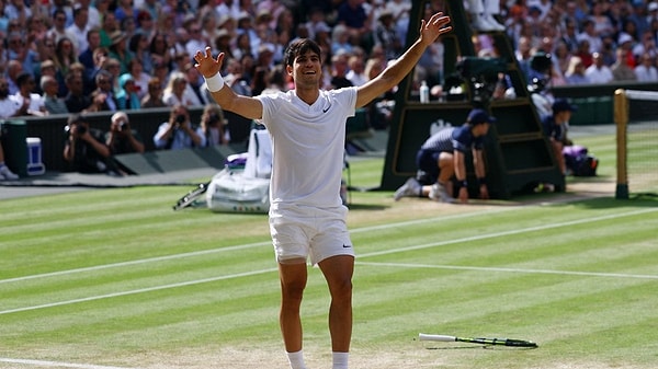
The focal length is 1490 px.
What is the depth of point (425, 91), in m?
22.000
